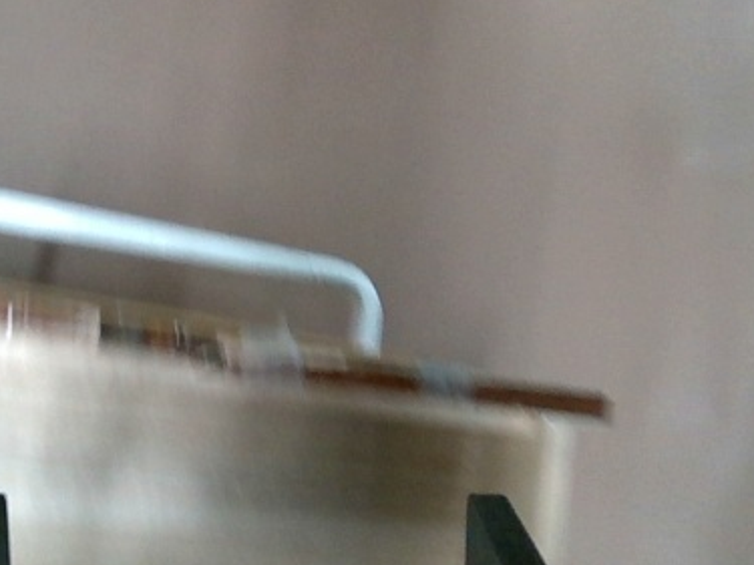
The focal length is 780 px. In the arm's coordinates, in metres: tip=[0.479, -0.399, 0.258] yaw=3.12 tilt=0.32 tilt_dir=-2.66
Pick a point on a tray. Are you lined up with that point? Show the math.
Tray: pixel (143, 453)
Spot straight below the gripper: (146, 388)
Error right in the picture: about -0.001 m
Error up in the picture: about -0.028 m
Picture right, in the arm's axes = (cos(yaw), sin(yaw)) = (cos(3.12), sin(3.12)) = (-1.000, 0.022)
Picture up, in the arm's axes = (-sin(yaw), cos(yaw)) = (-0.022, -1.000)
Move = error right * picture right + error up * picture up = -0.001 * (-1.000, 0.022) + (-0.028) * (-0.022, -1.000) = (0.002, 0.028) m
New position = tip + move = (0.479, -0.399) + (0.002, 0.028) = (0.481, -0.371) m
Distance to move = sqrt(0.002^2 + 0.028^2) = 0.028 m
Lined up (within 0.02 m)? 0.028 >= 0.02, so no
